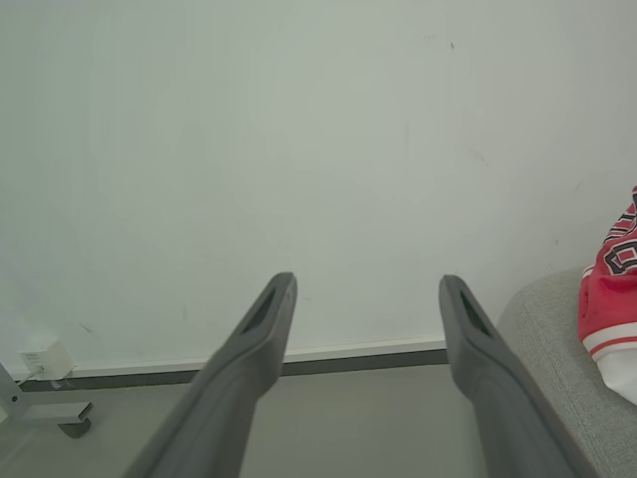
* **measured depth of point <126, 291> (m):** 0.829
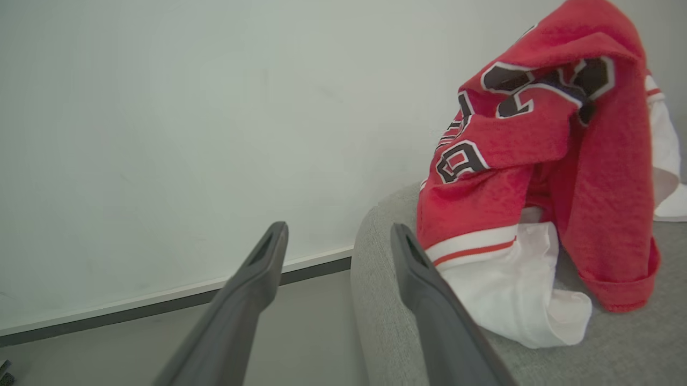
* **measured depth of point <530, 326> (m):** 0.129
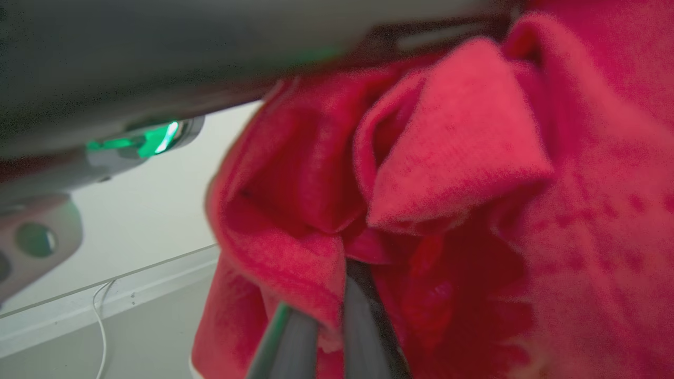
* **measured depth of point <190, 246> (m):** 0.688
